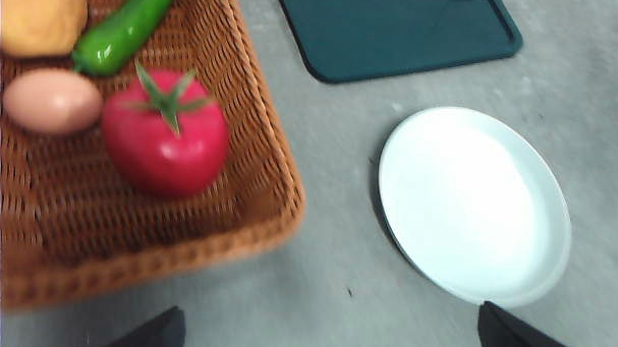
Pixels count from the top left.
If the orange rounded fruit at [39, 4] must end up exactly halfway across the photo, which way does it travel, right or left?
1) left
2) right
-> 2
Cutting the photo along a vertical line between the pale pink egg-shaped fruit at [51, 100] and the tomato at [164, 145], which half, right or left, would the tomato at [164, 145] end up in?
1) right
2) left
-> 1
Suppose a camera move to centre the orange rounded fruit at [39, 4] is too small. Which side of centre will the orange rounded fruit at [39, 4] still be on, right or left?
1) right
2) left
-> 2
